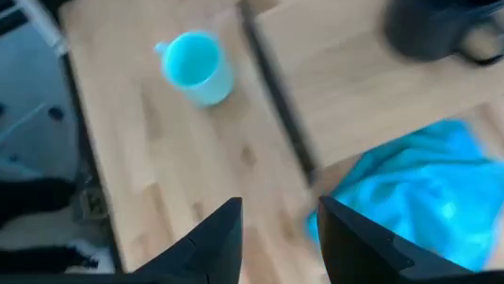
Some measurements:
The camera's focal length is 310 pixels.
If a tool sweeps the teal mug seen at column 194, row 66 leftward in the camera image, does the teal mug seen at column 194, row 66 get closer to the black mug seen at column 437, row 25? no
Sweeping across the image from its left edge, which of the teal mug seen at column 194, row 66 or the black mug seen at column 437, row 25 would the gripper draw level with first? the teal mug
